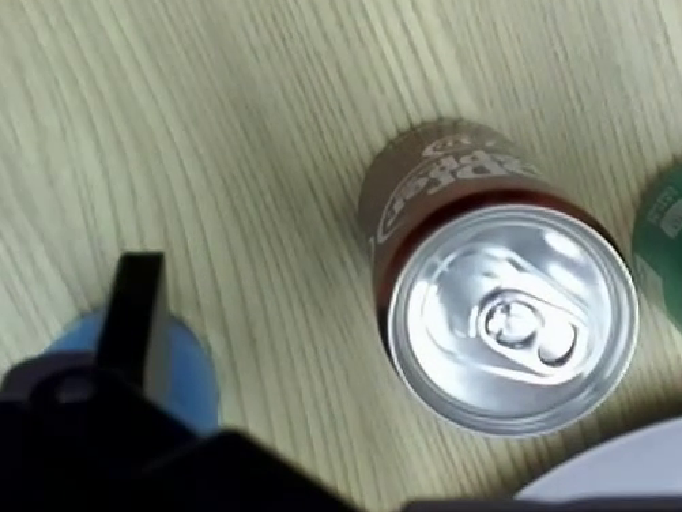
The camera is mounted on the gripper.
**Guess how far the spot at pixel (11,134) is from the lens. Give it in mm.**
316

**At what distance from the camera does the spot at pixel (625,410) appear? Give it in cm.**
34.9

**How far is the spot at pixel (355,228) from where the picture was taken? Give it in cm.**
32.6

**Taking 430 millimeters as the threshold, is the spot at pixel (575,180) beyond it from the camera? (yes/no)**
No.

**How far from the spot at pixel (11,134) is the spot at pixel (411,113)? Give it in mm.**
130

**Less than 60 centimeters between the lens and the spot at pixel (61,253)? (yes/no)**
Yes.

